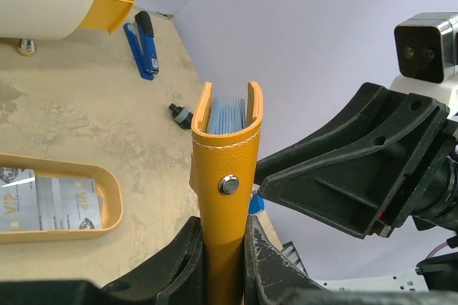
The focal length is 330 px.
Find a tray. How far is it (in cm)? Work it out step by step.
Pixel: (48, 168)
Edge pixels: (39, 158), (39, 240)
Size in pixels = 240 - 158 = 82 px
Physical size ≈ 10.9 cm
Depth = focal length × physical size / size in pixels = 330 × 10.9 / 82 = 43.9 cm
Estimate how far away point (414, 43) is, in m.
0.228
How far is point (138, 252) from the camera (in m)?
0.523
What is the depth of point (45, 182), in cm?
44.7
